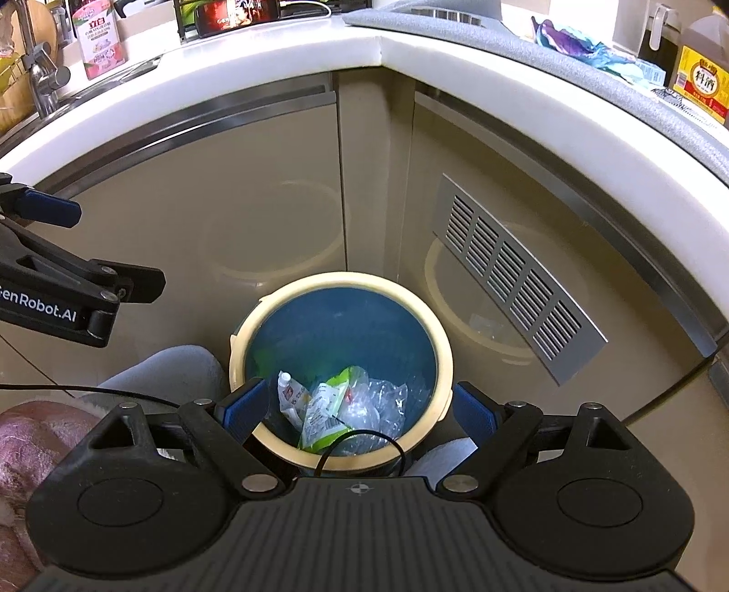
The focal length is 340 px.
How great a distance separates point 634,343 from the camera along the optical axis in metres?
0.186

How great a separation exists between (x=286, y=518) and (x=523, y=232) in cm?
27.5

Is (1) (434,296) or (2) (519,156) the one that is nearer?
(2) (519,156)

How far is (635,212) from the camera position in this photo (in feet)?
0.455

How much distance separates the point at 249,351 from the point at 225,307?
8.5cm

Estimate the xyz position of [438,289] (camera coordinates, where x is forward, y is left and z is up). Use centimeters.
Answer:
(43.9, -9.9, 1.8)

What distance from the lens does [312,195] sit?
0.409 meters

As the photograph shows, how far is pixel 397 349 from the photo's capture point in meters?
0.551

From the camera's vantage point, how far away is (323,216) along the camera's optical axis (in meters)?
0.444

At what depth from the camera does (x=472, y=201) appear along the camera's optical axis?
1.005 ft

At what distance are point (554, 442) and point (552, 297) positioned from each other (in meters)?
0.208

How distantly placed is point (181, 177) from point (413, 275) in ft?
1.107

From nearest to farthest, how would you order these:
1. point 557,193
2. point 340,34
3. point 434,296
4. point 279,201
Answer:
point 557,193, point 340,34, point 279,201, point 434,296

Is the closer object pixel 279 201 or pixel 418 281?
pixel 279 201

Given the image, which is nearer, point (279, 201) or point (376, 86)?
point (376, 86)

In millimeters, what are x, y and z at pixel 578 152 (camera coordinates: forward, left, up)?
(160, -129, 90)

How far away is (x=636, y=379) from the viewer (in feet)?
0.620

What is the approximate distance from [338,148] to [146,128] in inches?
8.69

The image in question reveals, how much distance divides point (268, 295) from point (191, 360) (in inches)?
6.12

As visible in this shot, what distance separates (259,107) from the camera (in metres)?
0.290

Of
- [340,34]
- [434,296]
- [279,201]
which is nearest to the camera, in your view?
[340,34]

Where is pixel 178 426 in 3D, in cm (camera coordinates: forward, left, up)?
(7.9, 5.0, -3.4)

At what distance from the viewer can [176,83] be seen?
224 millimetres
